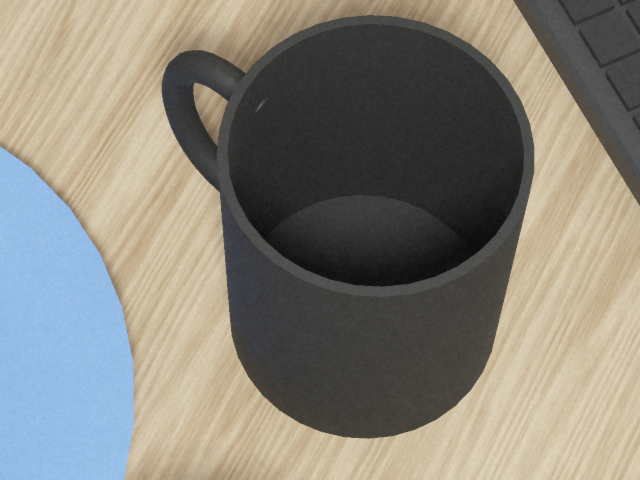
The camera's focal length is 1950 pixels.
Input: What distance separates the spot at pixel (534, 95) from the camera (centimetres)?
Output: 68.6 cm
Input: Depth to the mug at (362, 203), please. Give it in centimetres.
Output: 66.3 cm
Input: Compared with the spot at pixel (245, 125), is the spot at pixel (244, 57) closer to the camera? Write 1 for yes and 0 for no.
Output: 0
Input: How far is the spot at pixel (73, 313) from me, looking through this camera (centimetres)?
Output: 63.5 cm
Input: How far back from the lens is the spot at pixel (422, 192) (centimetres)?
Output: 65.2 cm
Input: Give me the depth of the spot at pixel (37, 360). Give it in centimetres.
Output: 63.1 cm
